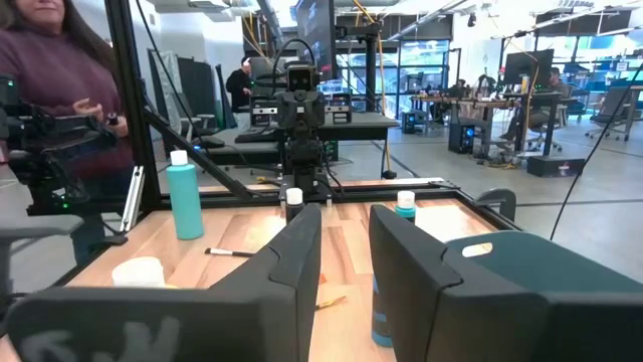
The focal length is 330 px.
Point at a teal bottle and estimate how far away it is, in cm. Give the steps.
Pixel: (182, 171)
Endpoints: (178, 151), (190, 239)
Size in pixels = sqrt((190 - 178)^2 + (239 - 151)^2) = 89 px
Actual size: about 16.1 cm
Distance from the camera = focal length * actual size / size in pixels = 330 * 16.1 / 89 = 59.7 cm
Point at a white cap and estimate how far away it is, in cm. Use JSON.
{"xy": [293, 192], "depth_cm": 54.6}
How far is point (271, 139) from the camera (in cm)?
123.7
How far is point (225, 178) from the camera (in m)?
0.74
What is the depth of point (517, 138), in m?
4.29
